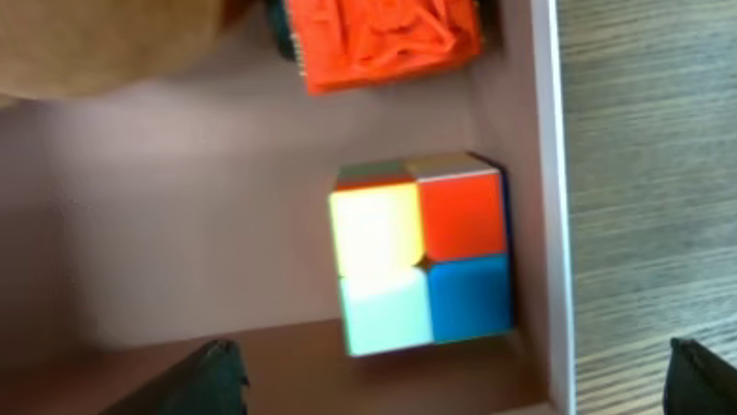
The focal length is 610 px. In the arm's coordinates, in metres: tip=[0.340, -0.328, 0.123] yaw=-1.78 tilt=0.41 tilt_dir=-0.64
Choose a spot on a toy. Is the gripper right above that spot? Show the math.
Toy: at (417, 209)
Where the gripper would land: (404, 247)
Offset right in the image ~ 0.004 m
Offset up in the image ~ 0.011 m
Image right, in the arm's axes = (cos(yaw), sin(yaw)) = (cos(-1.78), sin(-1.78)) = (-0.208, -0.978)
Image up, in the arm's axes = (-sin(yaw), cos(yaw)) = (0.978, -0.208)
Move = offset right * image right + offset up * image up = 0.004 * (-0.208, -0.978) + 0.011 * (0.978, -0.208) = (0.010, -0.006) m
New position = tip + move = (0.340, -0.328) + (0.010, -0.006) = (0.350, -0.334) m
Length of the move = sqrt(0.010**2 + (-0.006)**2) = 0.012 m
Lined up (within 0.02 m)? 0.012 < 0.02, so yes
